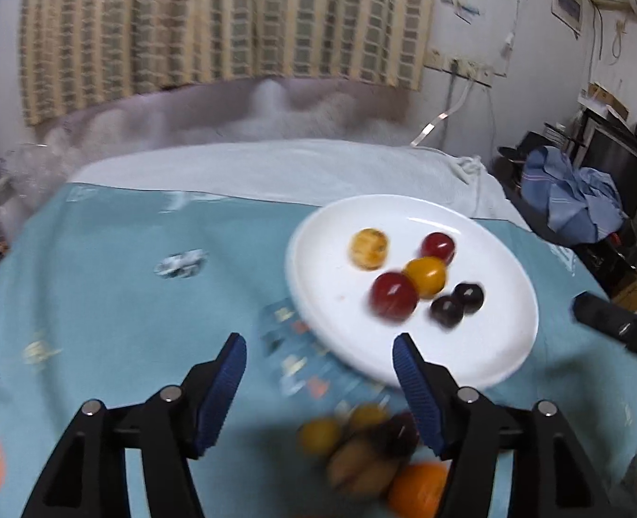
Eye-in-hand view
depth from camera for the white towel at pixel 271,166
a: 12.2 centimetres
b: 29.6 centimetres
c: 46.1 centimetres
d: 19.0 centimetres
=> c
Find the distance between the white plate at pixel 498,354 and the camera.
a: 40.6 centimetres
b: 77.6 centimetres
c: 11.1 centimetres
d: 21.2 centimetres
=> d
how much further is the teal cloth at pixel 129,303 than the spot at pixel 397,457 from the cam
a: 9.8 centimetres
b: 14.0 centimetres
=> a
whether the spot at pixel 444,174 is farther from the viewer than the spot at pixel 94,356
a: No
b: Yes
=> b
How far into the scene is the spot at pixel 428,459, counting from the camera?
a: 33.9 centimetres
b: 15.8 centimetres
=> b
